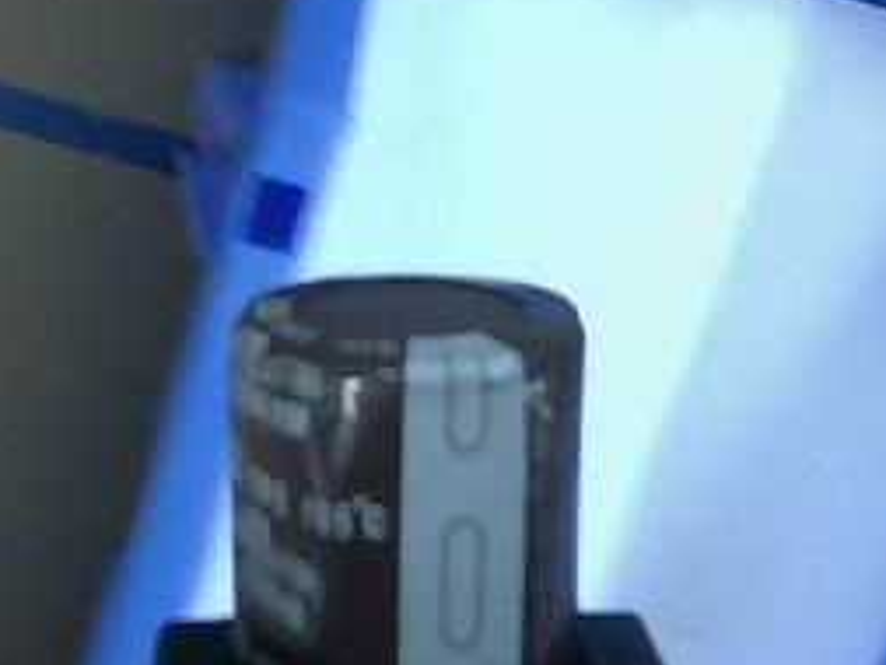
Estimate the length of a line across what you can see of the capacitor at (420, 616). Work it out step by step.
Real span ≈ 2.9 cm
Edge pixels: (239, 616), (572, 616)
Apparent span = 572 - 239 = 333 px
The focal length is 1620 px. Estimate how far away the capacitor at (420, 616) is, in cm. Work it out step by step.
Distance from the camera = focal length × real span / apparent span = 1620 × 2.9 / 333 = 14.1 cm
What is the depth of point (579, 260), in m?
0.377
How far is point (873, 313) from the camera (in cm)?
38.5
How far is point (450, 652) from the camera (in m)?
0.133
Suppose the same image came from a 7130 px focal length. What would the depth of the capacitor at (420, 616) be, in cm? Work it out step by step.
Distance from the camera = focal length × real span / apparent span = 7130 × 2.9 / 333 = 62.1 cm
